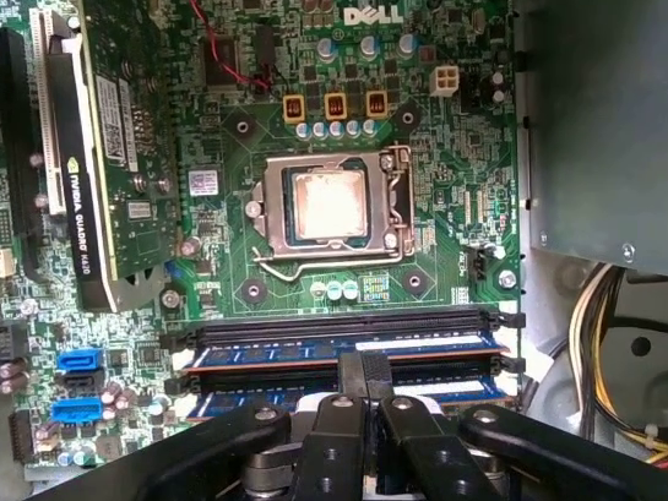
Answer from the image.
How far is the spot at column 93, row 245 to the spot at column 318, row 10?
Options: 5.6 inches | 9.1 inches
5.6 inches
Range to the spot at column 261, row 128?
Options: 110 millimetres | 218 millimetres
218 millimetres
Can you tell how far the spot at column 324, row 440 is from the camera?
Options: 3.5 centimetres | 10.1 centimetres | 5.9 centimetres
10.1 centimetres
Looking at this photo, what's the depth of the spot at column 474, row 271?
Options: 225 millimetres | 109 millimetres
225 millimetres
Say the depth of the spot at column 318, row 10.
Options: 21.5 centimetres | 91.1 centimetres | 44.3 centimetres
21.5 centimetres
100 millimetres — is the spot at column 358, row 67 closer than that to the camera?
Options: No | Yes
No
